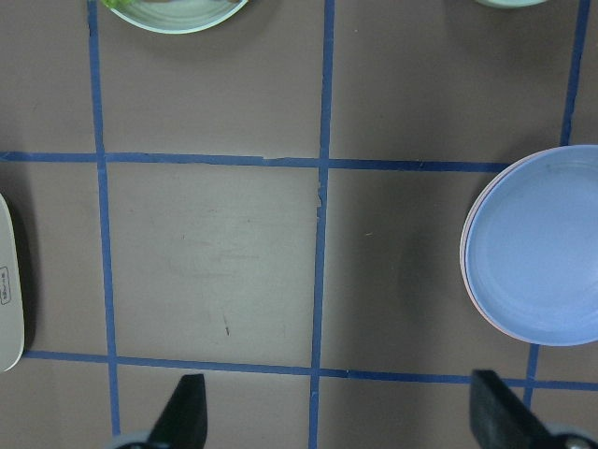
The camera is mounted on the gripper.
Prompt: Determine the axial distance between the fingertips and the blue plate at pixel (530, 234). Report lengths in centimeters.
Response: 29.6 centimetres

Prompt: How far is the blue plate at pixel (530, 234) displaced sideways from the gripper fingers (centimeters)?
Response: right: 22.3 centimetres

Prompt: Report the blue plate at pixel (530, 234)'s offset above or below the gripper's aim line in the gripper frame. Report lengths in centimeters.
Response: up: 1.6 centimetres

